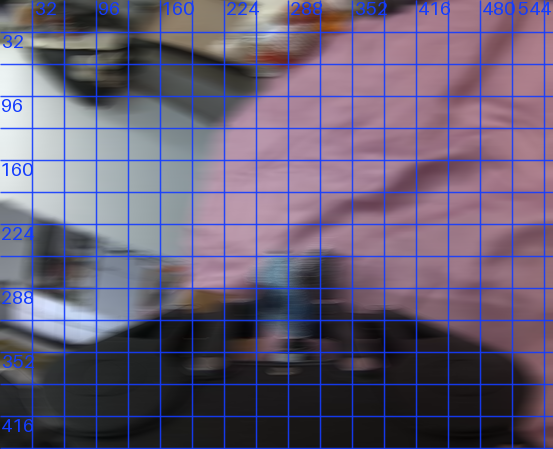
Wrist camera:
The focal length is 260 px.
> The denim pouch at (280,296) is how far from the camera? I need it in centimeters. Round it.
13 cm
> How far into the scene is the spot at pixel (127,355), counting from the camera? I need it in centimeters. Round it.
5 cm
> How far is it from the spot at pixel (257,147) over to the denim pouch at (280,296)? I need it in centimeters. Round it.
36 cm
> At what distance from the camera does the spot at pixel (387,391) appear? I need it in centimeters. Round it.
4 cm
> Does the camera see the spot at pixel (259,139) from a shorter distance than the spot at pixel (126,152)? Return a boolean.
true
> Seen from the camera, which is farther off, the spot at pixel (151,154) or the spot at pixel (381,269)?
the spot at pixel (151,154)
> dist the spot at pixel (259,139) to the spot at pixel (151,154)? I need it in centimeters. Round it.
118 cm
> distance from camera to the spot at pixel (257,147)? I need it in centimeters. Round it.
45 cm
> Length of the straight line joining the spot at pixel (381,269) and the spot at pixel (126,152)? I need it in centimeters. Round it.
150 cm
